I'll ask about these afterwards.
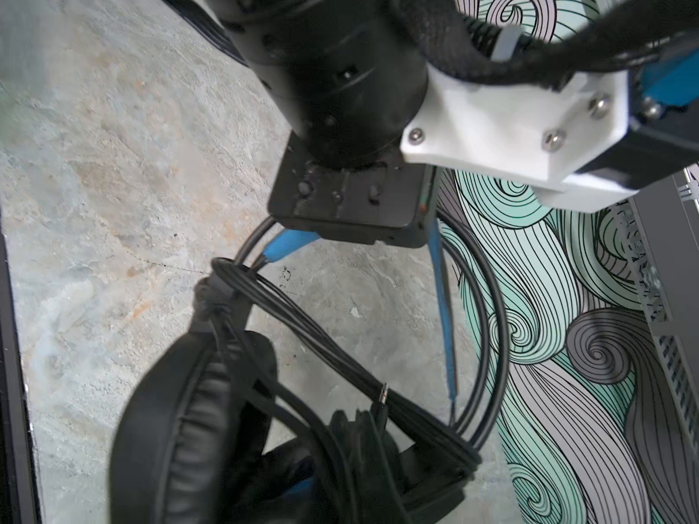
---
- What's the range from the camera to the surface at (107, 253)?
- Around 0.339 meters.
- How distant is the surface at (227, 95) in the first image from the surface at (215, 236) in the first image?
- Around 0.221 meters.
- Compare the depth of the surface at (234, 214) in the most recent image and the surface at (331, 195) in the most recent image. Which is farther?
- The surface at (234, 214) in the most recent image.
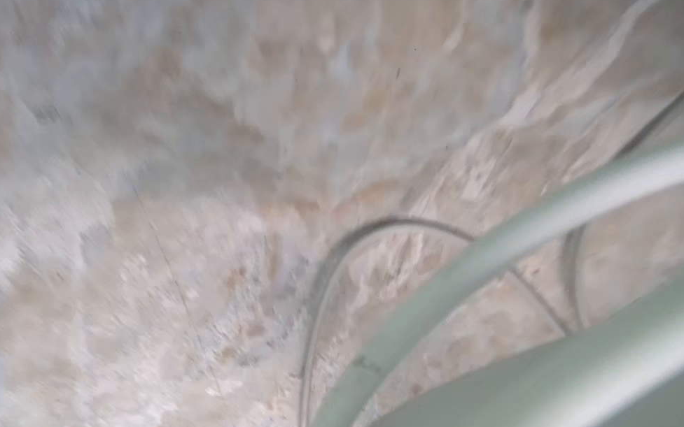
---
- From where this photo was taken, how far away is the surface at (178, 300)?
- Around 0.216 meters.
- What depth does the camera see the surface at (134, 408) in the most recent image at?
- Around 0.211 meters.
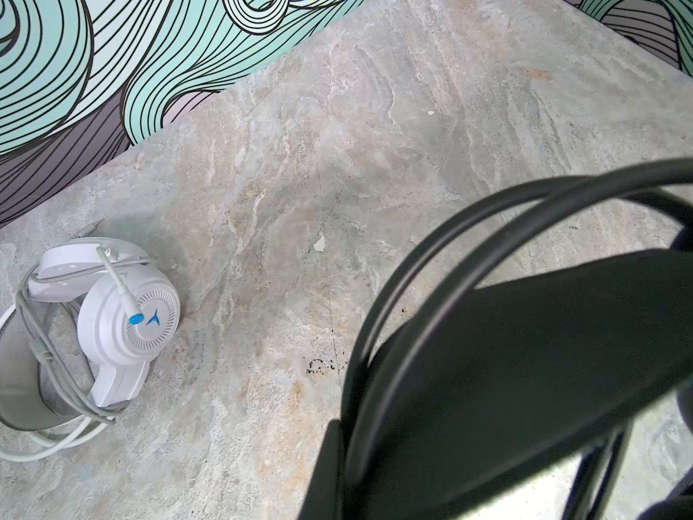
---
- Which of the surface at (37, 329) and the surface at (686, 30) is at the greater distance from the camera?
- The surface at (686, 30).
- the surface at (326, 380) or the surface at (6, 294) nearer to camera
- The surface at (326, 380).
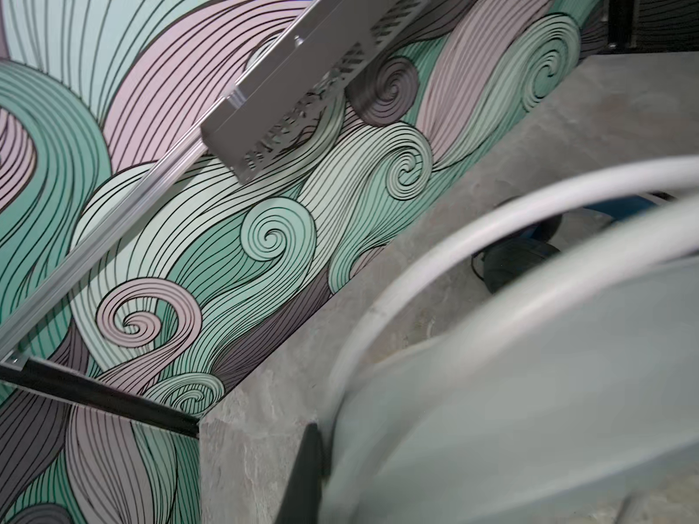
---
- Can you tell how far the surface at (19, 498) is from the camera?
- Around 0.364 meters.
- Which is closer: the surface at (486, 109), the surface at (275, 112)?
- The surface at (275, 112).
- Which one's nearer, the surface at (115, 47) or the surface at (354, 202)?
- The surface at (115, 47).
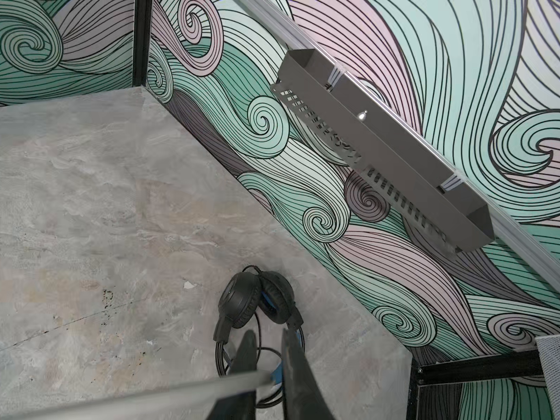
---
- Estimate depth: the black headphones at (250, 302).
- Around 0.434 meters.
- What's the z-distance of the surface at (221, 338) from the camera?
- Around 0.412 meters.
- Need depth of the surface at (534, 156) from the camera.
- Around 0.397 meters.
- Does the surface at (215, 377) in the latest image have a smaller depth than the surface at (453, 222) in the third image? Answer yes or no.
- No.
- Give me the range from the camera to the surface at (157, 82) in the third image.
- Around 0.444 meters.
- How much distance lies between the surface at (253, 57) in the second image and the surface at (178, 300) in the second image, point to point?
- Around 0.112 meters.
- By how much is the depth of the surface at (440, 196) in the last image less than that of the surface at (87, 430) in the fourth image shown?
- 0.142 meters.
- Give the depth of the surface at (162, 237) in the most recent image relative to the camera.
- Around 0.515 meters.
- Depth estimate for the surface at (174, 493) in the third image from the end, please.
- Around 0.292 meters.
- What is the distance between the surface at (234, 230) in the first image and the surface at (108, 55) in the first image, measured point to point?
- Around 0.260 meters.
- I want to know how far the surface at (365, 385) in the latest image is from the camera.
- Around 0.566 meters.
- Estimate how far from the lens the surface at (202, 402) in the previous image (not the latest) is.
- Around 0.670 meters.
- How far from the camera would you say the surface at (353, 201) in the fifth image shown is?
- Around 0.598 meters.
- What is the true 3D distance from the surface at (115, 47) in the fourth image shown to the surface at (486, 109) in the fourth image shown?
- Around 0.633 meters.
